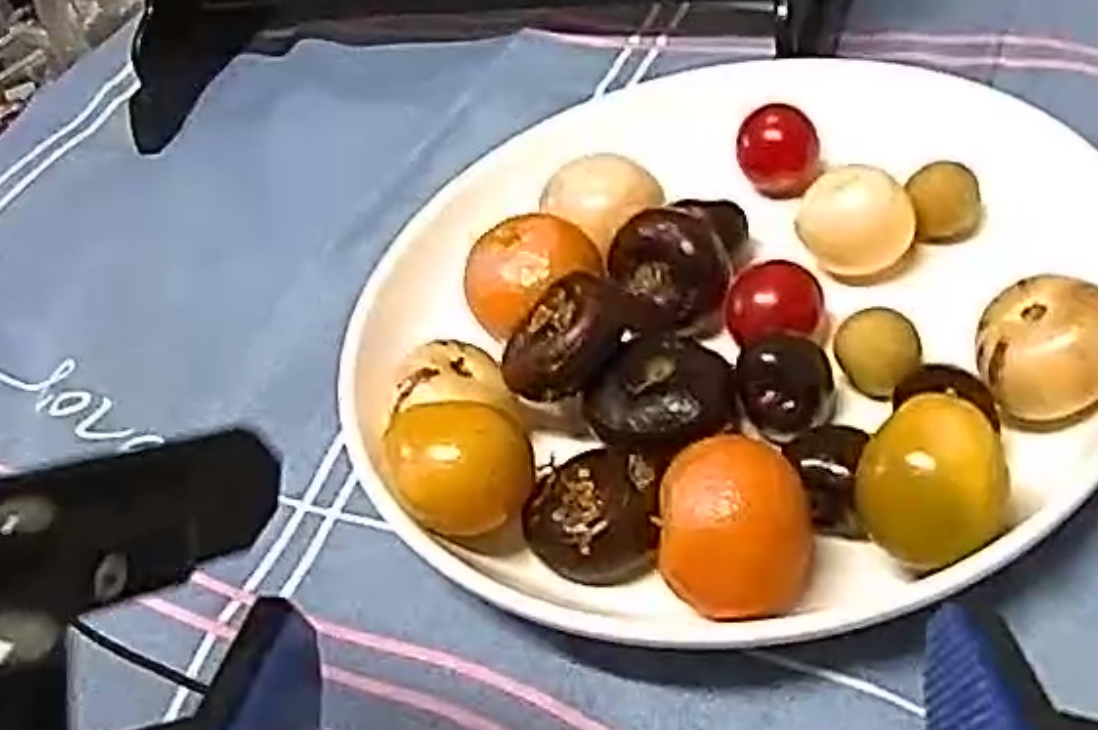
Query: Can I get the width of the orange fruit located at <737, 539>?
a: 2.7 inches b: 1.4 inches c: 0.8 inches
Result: b: 1.4 inches
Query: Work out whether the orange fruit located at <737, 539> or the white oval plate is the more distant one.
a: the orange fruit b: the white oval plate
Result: b: the white oval plate
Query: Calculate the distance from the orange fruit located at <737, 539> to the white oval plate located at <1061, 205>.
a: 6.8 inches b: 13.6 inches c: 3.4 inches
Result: a: 6.8 inches
